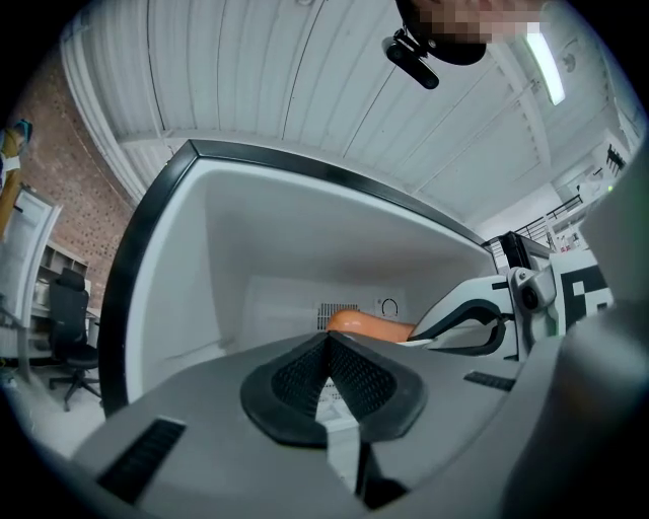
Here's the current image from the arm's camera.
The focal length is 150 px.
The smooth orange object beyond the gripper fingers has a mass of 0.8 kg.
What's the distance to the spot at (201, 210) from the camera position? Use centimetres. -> roughly 7.3 centimetres
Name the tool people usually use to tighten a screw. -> a screwdriver
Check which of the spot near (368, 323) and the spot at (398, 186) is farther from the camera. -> the spot at (398, 186)
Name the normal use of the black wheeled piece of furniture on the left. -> sitting at a desk
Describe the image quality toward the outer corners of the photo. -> The corners are dark and the view is curved by a wide-angle lens.
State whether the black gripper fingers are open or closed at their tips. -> closed, or nearly so
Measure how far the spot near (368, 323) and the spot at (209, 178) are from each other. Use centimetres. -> roughly 16.8 centimetres
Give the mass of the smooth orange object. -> 0.8 kg
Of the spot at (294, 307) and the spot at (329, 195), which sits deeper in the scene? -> the spot at (294, 307)
